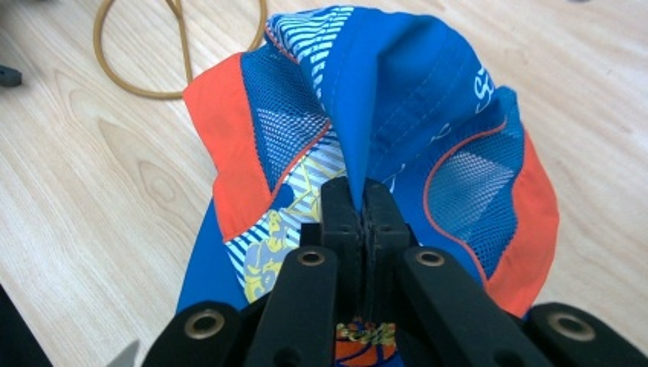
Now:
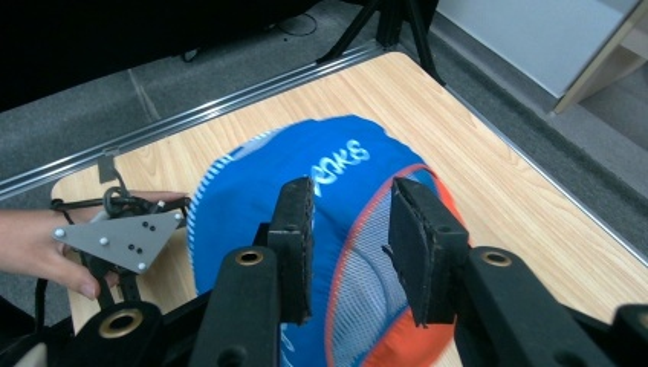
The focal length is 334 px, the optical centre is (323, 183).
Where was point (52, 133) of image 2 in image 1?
out of view
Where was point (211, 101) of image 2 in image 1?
out of view
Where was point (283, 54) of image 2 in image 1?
out of view
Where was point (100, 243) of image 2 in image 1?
out of view
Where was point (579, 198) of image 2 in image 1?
out of view
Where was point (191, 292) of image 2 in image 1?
[26, 49]
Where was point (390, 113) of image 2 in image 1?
out of view
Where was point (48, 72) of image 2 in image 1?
out of view
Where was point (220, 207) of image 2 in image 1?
moved
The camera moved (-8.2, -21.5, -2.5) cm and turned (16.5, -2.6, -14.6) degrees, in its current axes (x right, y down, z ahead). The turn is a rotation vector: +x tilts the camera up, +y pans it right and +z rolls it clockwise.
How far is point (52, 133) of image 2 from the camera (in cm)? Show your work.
Same point in image 1: out of view, so can't triangulate
Estimated depth ≈ 129.6 cm
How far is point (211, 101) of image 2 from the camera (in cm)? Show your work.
Same point in image 1: out of view, so can't triangulate
Estimated depth ≈ 140.7 cm
